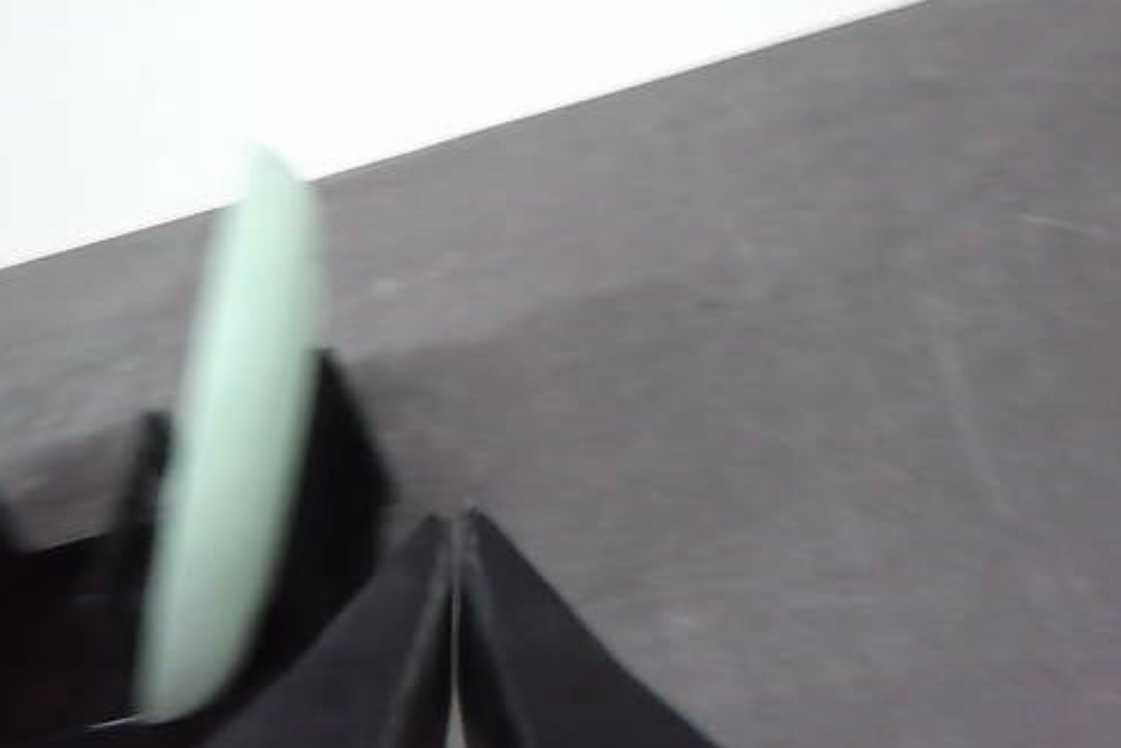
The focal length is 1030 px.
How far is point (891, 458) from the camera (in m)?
0.38
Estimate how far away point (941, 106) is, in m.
0.58
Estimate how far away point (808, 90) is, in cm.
64.5
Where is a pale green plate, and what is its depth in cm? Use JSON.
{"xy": [232, 465], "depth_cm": 27.5}
